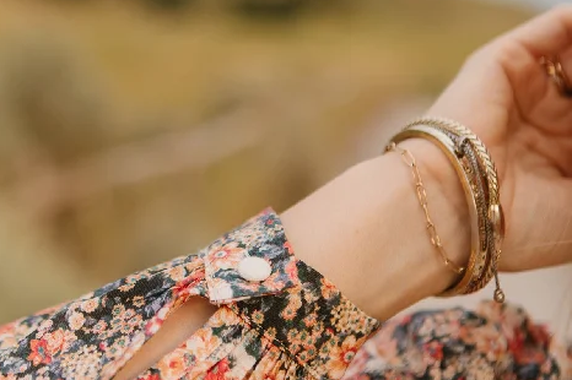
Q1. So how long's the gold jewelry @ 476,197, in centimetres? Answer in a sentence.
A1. In real life, the gold jewelry @ 476,197 is about 7.6 centimetres long.

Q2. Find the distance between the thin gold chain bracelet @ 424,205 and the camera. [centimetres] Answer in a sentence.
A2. Measured from the camera, the thin gold chain bracelet @ 424,205 is 45.4 centimetres away.

